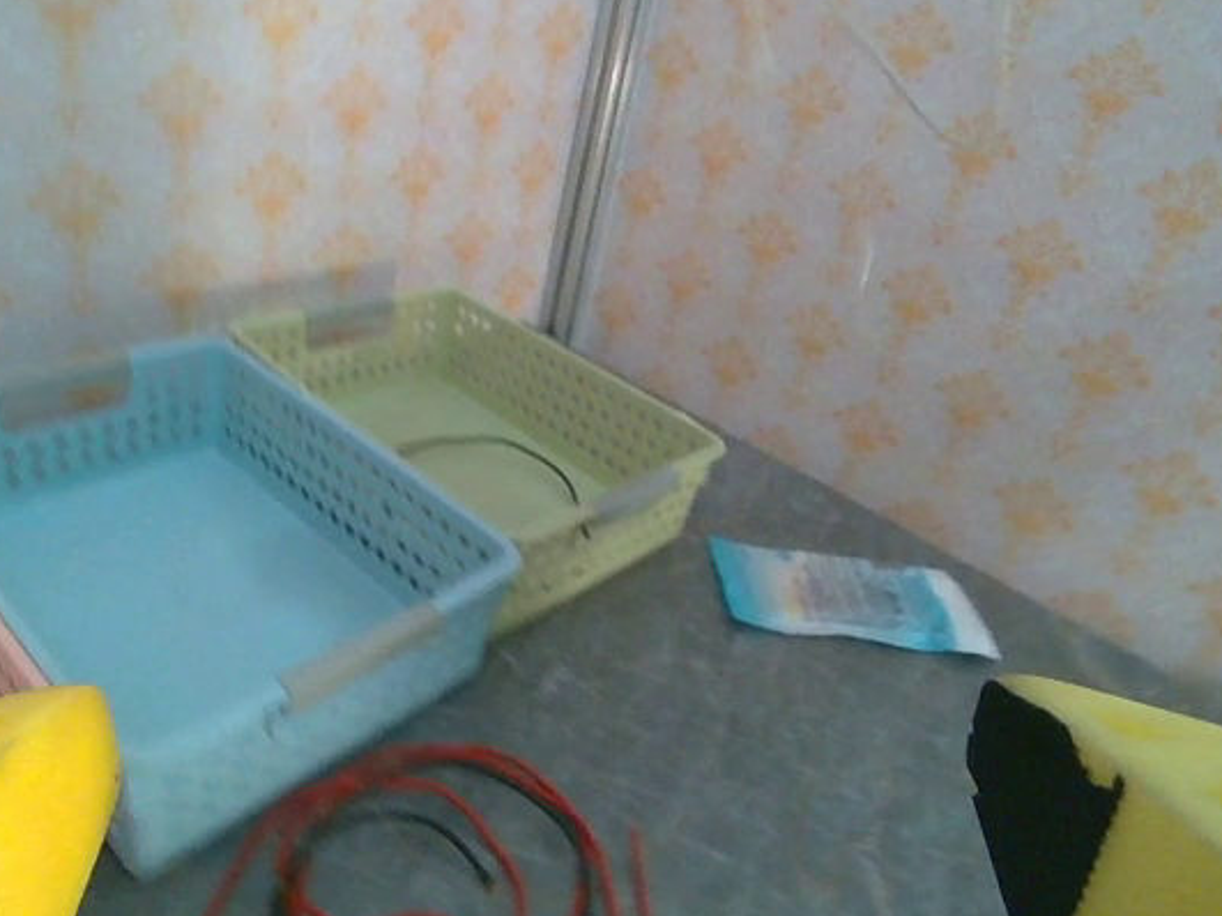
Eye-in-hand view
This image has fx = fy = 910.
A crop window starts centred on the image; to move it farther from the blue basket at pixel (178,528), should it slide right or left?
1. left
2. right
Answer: 2. right
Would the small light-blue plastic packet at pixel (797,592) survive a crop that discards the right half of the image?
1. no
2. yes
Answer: 1. no
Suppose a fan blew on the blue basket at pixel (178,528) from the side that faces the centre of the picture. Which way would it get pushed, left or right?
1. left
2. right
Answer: 1. left
